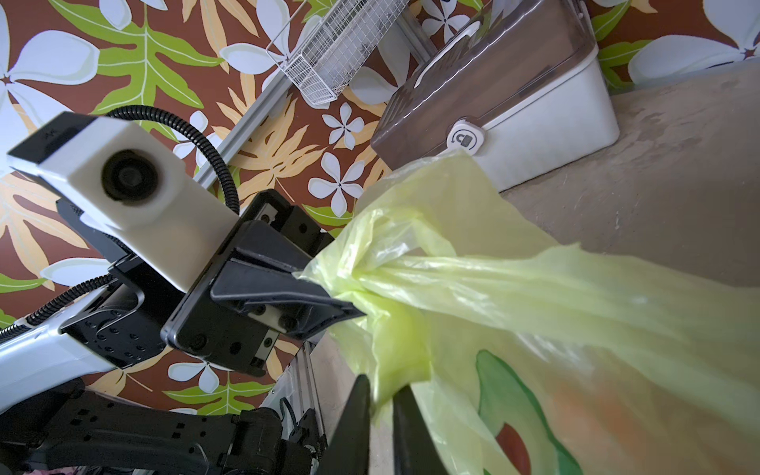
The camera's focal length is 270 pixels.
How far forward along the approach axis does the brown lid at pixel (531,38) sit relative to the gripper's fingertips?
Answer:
304 millimetres
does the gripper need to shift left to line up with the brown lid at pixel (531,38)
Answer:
No
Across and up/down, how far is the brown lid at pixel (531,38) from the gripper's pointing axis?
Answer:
Right: 172 millimetres / up: 141 millimetres
